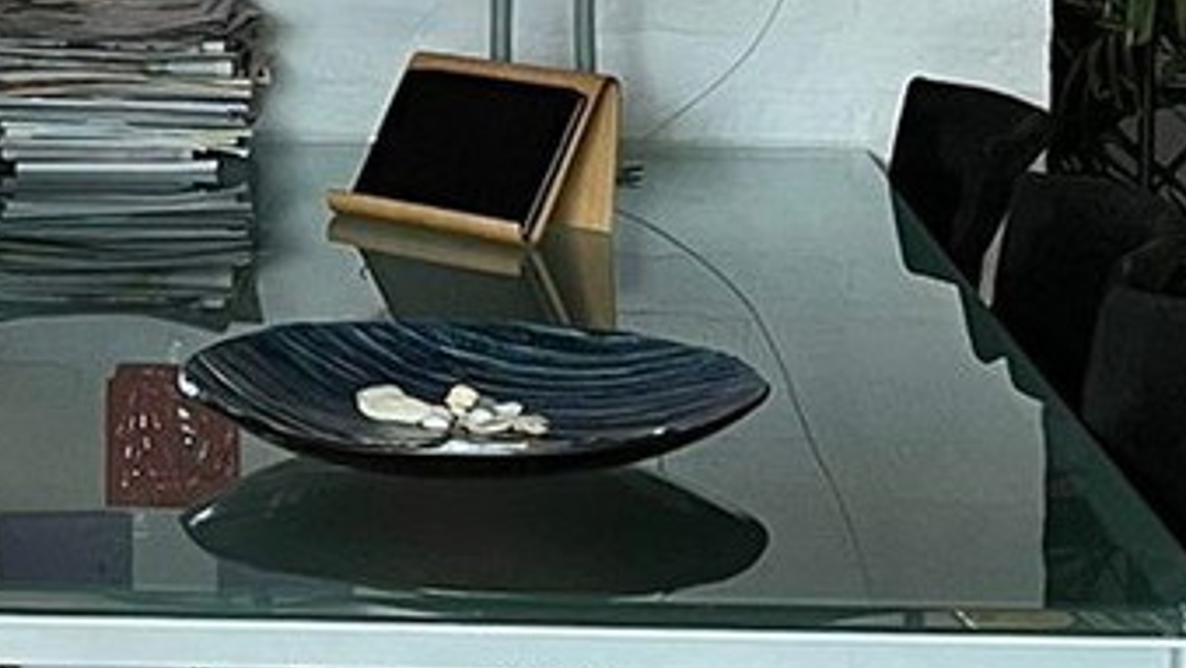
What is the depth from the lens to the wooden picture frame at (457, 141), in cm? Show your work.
Edges: (330, 201), (615, 200)
Physical size parallel to the image plane ≈ 28.5 cm
Apparent size = √((615 - 330)² + (201 - 200)²) = 285 px
Focal length ≈ 4150 px
Distance = focal length · physical size / apparent size = 4150 · 28.5 / 285 = 415.0 cm
